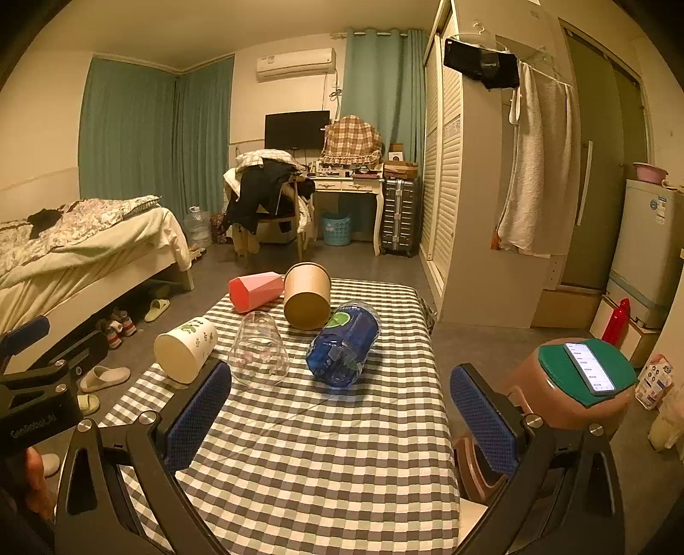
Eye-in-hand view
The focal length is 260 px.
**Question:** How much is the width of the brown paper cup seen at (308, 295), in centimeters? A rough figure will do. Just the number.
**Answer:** 7

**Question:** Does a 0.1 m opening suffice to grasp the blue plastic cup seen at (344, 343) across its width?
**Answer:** yes

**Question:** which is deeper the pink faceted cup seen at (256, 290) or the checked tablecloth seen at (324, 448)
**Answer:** pink faceted cup

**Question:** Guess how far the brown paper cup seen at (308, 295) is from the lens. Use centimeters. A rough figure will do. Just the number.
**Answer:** 39

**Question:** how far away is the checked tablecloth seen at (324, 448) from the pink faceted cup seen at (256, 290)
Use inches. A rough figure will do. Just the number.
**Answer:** 12

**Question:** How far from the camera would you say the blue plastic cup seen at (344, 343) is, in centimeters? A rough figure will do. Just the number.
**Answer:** 29

